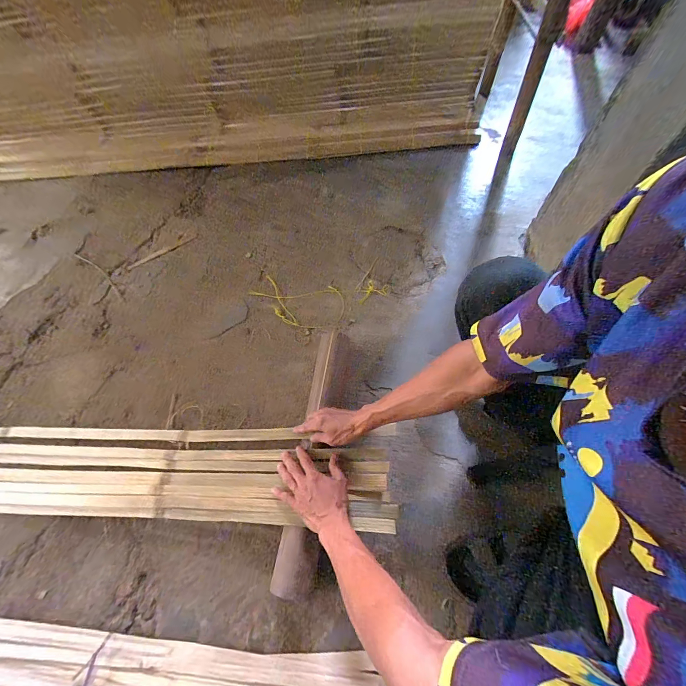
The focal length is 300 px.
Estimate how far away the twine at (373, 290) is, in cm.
78.0
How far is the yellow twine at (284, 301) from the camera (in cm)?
78.7
